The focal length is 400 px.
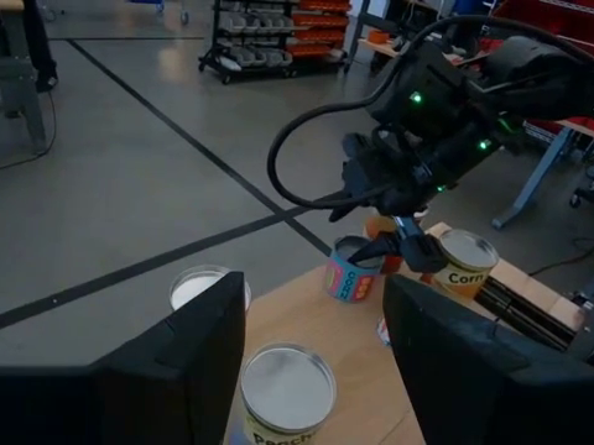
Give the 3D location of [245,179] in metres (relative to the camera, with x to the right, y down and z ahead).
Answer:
(-0.344, -0.284, 2.666)

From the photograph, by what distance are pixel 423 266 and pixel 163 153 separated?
101.93 inches

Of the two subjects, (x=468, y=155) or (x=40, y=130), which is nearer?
(x=468, y=155)

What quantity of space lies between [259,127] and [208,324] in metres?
3.436

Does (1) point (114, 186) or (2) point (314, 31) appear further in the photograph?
(2) point (314, 31)

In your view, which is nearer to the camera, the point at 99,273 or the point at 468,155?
the point at 468,155

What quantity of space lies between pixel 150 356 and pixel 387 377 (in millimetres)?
401

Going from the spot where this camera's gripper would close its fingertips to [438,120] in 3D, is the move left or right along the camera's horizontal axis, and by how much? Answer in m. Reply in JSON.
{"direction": "right", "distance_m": 0.118}

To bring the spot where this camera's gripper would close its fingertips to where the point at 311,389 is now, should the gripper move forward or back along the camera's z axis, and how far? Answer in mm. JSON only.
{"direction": "forward", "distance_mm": 173}

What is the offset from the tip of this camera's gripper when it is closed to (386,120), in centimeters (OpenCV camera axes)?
(7.4, -11.2, 25.6)

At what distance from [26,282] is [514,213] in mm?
2907

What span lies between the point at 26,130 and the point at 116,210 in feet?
3.583

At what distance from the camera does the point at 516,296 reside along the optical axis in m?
0.794

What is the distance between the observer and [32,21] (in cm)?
261.7

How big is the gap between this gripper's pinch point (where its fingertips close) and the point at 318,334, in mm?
351

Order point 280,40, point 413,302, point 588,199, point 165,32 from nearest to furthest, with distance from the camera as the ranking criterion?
point 413,302, point 588,199, point 280,40, point 165,32

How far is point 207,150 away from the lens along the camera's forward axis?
9.444 ft

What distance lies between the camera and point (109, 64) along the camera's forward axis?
12.872ft

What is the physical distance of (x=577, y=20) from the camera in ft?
11.604

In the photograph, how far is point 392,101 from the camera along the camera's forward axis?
35.3 cm

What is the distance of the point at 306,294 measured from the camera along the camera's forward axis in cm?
49.0

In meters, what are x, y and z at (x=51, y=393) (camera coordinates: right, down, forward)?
(-0.021, 0.015, 0.033)

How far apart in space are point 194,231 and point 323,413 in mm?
1932

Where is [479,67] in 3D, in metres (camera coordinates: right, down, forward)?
(0.170, -0.145, 0.378)

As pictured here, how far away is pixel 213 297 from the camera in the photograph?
8.7cm

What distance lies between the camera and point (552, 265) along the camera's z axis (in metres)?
2.504

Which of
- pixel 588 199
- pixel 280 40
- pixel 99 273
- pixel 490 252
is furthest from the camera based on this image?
pixel 280 40
